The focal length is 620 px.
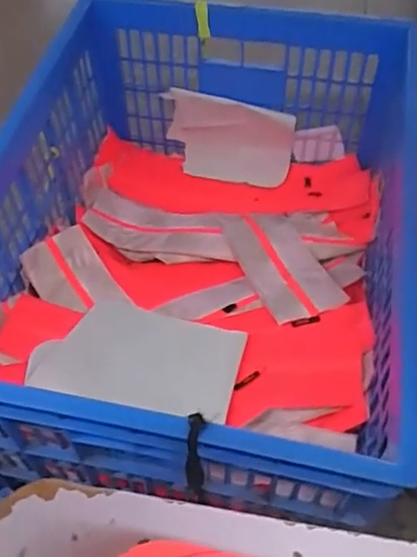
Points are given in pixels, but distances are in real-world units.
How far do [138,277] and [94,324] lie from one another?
0.631 feet

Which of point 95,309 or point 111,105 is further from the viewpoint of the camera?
point 111,105

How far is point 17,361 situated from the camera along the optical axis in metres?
0.921

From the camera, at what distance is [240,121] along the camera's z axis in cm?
125.0

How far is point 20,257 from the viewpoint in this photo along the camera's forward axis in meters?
0.994

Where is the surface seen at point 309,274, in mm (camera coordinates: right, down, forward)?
(180, -9, 1108)

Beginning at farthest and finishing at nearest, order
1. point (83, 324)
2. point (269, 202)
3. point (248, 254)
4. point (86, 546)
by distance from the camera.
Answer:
point (269, 202)
point (248, 254)
point (83, 324)
point (86, 546)

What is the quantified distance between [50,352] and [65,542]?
536 mm

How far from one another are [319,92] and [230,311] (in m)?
0.466

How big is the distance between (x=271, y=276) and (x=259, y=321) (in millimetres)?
119

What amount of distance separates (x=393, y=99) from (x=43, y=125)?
600mm

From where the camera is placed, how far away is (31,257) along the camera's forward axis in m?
1.003

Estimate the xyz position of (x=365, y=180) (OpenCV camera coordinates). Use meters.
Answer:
(0.310, -0.194, 1.219)

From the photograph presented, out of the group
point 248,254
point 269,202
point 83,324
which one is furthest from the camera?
point 269,202

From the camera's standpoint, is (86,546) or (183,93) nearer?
(86,546)

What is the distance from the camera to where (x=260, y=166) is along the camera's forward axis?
1334mm

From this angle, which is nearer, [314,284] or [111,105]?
[314,284]

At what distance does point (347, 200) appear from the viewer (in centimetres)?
118.6

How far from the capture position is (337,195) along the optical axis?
1.216m

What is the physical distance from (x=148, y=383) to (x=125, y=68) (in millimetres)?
637

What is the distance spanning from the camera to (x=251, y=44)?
3.666 feet

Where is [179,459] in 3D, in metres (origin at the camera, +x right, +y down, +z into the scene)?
(-0.035, 0.213, 0.733)

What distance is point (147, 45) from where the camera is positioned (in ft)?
3.761
